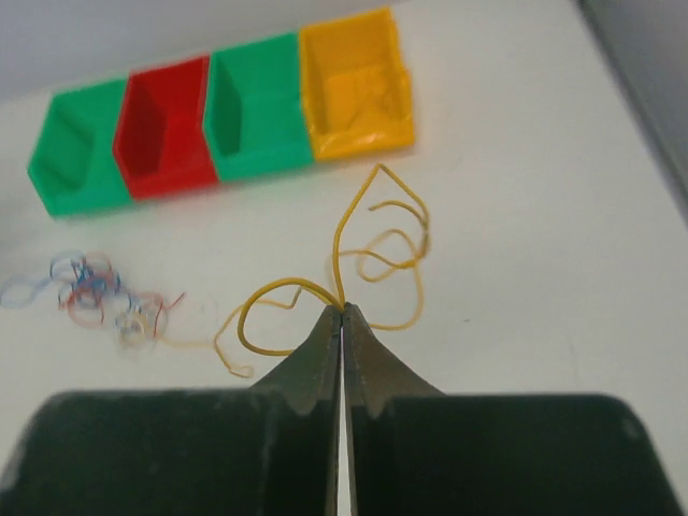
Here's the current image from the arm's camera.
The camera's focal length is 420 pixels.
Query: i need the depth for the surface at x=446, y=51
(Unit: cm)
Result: 57.1
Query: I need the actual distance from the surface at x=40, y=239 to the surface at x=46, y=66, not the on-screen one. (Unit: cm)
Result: 33.6
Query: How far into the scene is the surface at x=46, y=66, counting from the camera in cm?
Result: 70.2
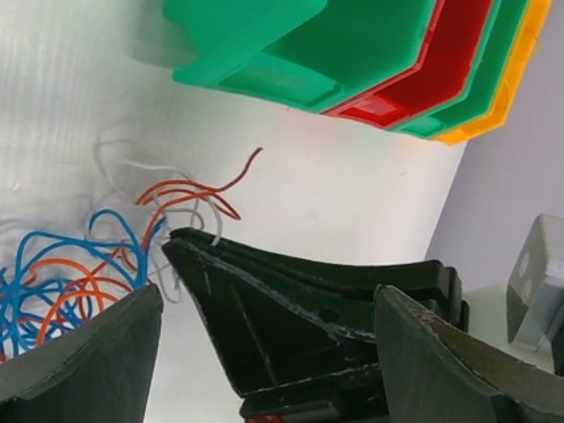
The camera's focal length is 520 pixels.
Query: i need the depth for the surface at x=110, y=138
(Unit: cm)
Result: 22.6
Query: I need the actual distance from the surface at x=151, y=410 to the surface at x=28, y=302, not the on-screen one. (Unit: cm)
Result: 14.8
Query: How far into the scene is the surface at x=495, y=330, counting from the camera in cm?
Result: 21.0
